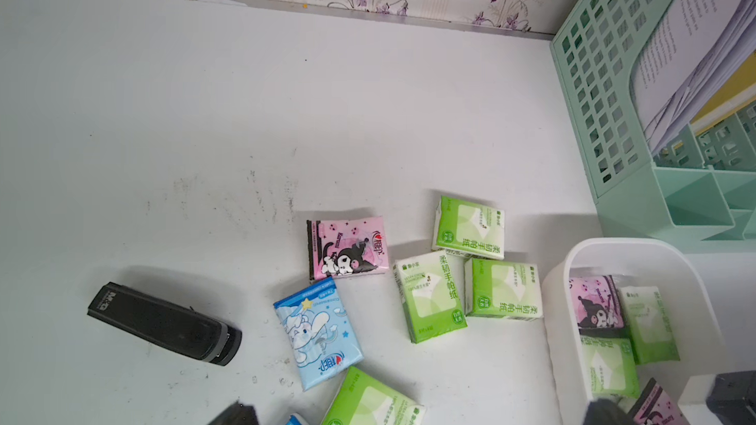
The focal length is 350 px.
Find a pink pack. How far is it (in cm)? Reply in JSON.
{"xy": [348, 250], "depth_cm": 32.5}
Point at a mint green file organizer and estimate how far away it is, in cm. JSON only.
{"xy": [746, 188], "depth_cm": 41.8}
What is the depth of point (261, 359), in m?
0.30
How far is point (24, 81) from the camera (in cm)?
34.2
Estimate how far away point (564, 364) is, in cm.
33.0
